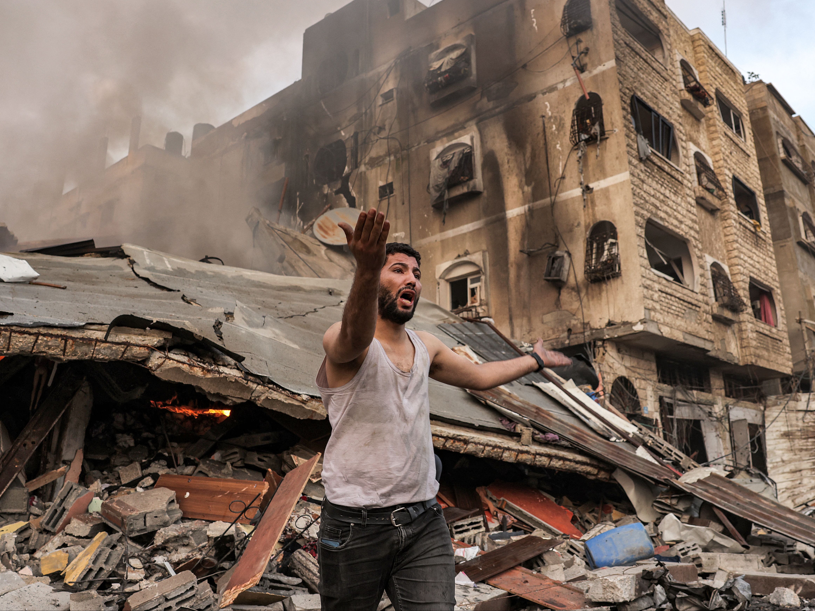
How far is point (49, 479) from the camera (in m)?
4.81
